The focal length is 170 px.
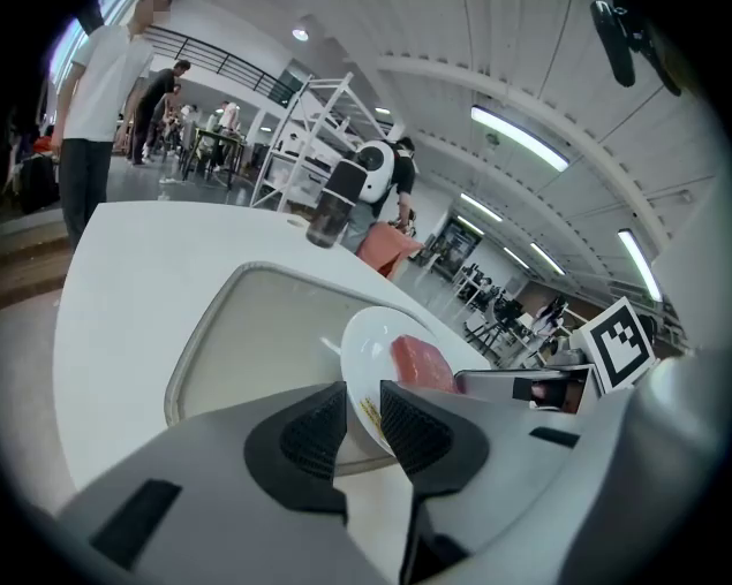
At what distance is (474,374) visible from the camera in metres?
0.14

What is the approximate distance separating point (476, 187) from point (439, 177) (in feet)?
3.50

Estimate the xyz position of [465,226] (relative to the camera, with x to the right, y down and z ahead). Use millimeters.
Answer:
(2787, -1871, 4369)

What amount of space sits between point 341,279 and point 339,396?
0.28 m

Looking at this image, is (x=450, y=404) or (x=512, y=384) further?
(x=512, y=384)

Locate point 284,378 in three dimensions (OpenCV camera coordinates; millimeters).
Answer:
(-73, 76, 137)

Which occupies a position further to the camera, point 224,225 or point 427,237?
point 427,237

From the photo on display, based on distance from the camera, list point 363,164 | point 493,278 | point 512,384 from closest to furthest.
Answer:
point 512,384
point 363,164
point 493,278

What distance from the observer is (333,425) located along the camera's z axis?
0.09 m

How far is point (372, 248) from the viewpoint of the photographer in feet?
5.08

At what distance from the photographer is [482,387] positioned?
133mm

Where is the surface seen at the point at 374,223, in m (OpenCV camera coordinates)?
(0.071, -0.602, 1.468)

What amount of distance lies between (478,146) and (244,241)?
376.8 centimetres

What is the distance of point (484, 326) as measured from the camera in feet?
8.44

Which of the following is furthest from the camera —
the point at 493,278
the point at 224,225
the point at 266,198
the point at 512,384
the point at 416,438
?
the point at 493,278

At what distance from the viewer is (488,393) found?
0.419 ft

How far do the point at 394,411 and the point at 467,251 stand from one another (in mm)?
5403

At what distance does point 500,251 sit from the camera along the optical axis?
414.0cm

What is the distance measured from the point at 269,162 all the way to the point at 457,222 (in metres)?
4.69

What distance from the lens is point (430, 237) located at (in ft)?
15.45

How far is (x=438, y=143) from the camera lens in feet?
8.90

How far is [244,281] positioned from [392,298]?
0.31 meters

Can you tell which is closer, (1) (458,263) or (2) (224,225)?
(2) (224,225)
